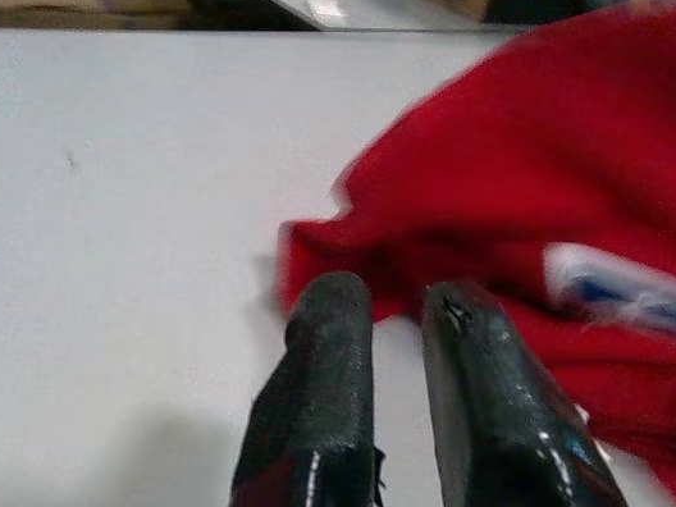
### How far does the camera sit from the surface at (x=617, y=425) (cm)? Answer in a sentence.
The camera is separated from the surface at (x=617, y=425) by 22.7 cm.

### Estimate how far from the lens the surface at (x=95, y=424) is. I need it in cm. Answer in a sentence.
The surface at (x=95, y=424) sits 20.7 cm from the camera.

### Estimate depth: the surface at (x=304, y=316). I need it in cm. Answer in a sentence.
The camera sees the surface at (x=304, y=316) at a depth of 8.1 cm.

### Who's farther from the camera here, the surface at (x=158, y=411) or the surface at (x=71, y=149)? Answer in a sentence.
Between the surface at (x=158, y=411) and the surface at (x=71, y=149), the more distant from the lens is the surface at (x=71, y=149).

